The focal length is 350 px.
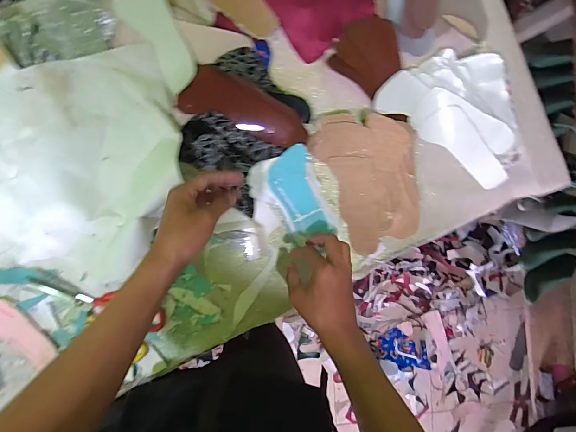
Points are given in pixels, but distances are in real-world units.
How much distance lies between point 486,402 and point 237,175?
161.8 centimetres

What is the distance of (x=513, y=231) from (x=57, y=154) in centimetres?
150.2

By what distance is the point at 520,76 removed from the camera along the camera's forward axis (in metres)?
0.574

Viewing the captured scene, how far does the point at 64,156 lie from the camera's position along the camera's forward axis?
0.513 metres

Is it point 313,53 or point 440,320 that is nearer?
point 313,53

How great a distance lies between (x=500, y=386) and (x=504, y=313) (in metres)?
0.332

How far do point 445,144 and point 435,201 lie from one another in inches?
3.81

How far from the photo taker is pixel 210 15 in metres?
0.529

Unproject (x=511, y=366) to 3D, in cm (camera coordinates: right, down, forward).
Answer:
(96.0, 64.9, 149.4)

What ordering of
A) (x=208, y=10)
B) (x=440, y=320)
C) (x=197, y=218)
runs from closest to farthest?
(x=197, y=218), (x=208, y=10), (x=440, y=320)

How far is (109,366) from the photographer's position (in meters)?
0.325

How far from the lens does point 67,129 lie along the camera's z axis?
0.507 m

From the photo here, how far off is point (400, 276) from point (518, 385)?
28.71 inches

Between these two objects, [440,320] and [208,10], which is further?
[440,320]

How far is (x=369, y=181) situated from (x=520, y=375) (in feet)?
4.791

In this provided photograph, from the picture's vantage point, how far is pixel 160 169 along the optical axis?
1.627 feet

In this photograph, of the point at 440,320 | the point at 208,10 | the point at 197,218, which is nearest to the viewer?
the point at 197,218

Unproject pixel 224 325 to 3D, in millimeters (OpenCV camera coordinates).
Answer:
(-105, 182, 576)

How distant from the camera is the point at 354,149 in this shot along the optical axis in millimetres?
563

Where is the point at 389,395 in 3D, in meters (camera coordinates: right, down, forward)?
(0.121, 0.213, 0.412)

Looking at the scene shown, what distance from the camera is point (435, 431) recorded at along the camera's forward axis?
4.825ft

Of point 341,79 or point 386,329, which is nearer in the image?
point 341,79

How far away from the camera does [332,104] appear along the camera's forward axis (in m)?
0.571
